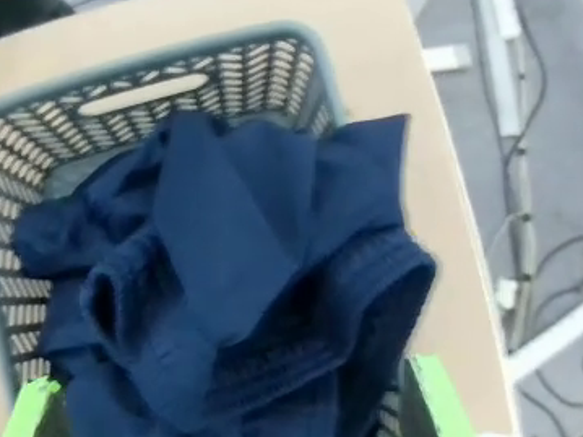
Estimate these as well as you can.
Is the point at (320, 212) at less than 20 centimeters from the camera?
No

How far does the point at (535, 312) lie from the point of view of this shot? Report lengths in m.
It's about 1.345 meters away.

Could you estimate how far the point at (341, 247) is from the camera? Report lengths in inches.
About 10.7 inches from the camera.

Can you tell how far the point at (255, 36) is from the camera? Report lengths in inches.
It's roughly 13.1 inches from the lens.

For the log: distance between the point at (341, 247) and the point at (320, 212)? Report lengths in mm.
That's roughly 22 millimeters.

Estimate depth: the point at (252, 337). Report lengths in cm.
I'd say 26.8 centimeters.

